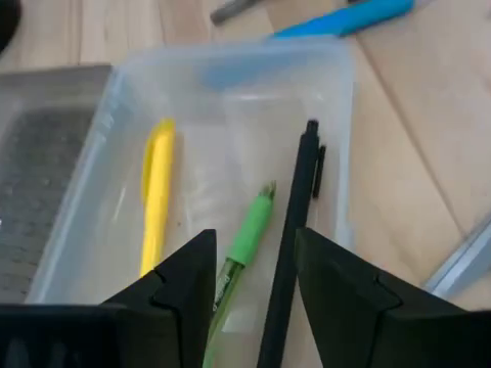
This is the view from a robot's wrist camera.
Query: If grasping right here misses the yellow pen at 159,194, was the gripper too far to the left or right in the camera view?
Result: right
Query: After turning this image 90 degrees to the left, is the yellow pen at 159,194 in the top or bottom half?
Result: bottom
